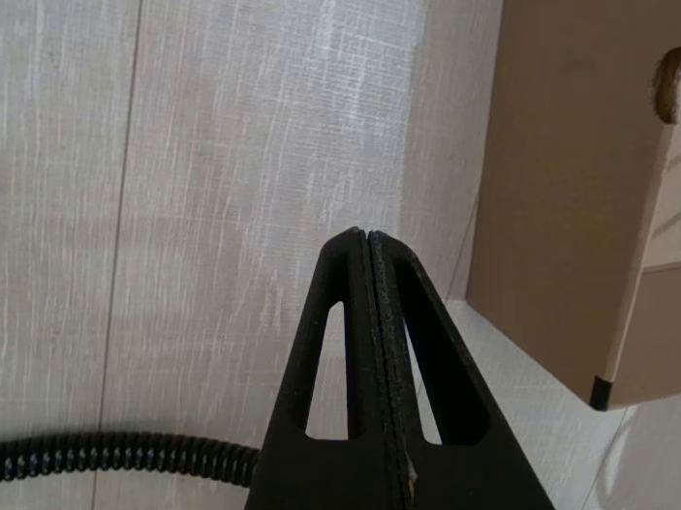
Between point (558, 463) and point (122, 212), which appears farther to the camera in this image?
point (558, 463)

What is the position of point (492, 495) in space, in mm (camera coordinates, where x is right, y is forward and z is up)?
(18, 74, -29)

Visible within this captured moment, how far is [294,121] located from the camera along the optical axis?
0.323m

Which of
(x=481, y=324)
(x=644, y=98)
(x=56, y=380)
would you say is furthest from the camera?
(x=481, y=324)

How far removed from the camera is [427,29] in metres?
0.332

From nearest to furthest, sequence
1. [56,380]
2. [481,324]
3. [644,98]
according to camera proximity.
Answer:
1. [644,98]
2. [56,380]
3. [481,324]

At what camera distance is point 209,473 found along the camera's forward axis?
33.1cm

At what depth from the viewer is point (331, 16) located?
0.311 meters

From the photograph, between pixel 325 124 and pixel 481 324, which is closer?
pixel 325 124

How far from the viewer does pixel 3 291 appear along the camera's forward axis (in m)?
0.299

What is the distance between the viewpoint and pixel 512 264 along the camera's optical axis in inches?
13.95

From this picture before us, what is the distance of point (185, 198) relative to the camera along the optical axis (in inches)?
12.47

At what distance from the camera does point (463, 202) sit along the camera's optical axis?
1.242 ft

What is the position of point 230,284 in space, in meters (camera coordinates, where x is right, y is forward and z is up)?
(-0.061, 0.342, -0.016)

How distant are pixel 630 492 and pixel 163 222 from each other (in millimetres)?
477

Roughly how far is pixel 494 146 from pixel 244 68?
147 millimetres

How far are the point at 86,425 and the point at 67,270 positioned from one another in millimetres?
94

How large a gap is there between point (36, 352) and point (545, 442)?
372mm

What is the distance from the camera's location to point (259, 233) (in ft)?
1.109

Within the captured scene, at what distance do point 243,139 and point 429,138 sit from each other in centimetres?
10.6

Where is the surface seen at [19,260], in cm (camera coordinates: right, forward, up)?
(-15.6, 29.7, -0.3)

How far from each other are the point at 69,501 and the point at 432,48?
12.90 inches

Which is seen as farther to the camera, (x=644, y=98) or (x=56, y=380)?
(x=56, y=380)
